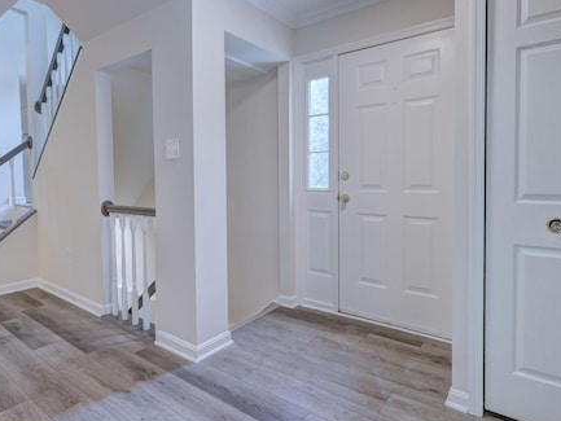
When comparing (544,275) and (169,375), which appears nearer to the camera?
(544,275)

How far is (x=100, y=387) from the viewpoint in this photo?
181cm

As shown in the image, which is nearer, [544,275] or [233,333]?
[544,275]

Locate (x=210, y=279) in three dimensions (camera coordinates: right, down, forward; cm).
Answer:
(-42, 42, 212)

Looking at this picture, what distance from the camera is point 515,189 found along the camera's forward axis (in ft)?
4.52

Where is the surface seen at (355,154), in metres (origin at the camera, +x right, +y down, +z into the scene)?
(0.58, -0.43, 2.46)

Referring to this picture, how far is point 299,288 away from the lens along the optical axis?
284 cm

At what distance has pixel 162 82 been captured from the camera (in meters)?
2.08

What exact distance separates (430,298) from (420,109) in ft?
4.20

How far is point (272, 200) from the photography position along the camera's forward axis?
291cm

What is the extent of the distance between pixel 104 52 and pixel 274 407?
2651 millimetres

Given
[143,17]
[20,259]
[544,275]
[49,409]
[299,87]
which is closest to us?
[544,275]

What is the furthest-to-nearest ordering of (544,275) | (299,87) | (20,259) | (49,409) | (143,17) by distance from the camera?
(20,259) > (299,87) > (143,17) > (49,409) > (544,275)

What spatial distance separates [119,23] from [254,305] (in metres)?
2.52

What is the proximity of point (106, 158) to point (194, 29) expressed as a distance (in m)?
1.33

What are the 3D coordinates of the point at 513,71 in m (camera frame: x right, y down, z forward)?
(0.99, -0.59, 1.33)

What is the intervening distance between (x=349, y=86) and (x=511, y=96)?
1.27 meters

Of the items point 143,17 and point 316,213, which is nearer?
point 143,17

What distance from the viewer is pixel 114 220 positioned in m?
2.65

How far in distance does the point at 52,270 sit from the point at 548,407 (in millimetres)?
3795

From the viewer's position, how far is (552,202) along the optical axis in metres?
1.31

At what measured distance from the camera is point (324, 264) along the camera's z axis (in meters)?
2.71

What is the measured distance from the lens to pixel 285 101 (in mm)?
2686
